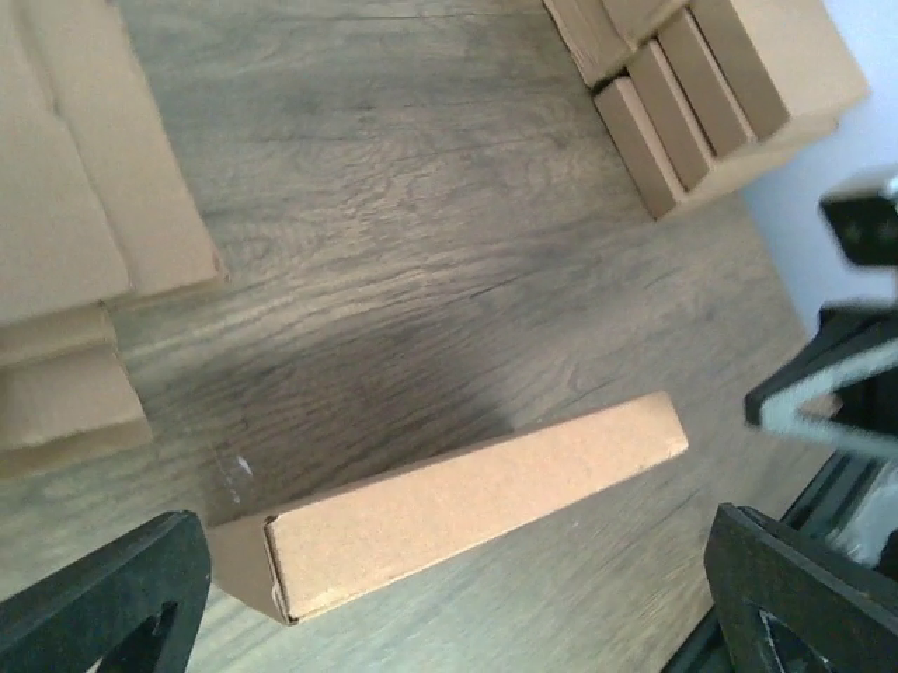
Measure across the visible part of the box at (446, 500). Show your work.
Real span: about 3.3 cm
Opposite edges: (433, 460), (464, 551)
Apparent span = sqrt((464 - 433)^2 + (551 - 460)^2) = 96 px
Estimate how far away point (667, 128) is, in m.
0.509
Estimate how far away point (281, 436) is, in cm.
30.2
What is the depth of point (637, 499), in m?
0.423
